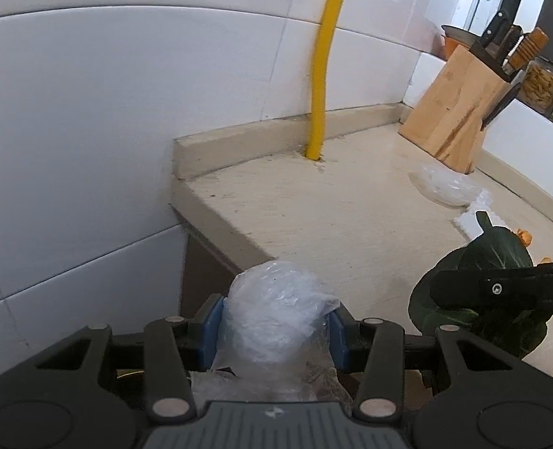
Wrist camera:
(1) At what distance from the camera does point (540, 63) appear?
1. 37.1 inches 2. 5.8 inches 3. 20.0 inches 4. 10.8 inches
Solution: 3
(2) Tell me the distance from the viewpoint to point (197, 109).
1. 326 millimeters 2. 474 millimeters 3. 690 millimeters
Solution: 1
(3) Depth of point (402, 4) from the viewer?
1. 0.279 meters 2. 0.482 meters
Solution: 2
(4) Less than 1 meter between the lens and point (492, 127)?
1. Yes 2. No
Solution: 1
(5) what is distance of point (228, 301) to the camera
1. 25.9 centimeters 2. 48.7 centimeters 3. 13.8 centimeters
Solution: 3
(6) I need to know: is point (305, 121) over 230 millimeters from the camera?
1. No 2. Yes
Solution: 2
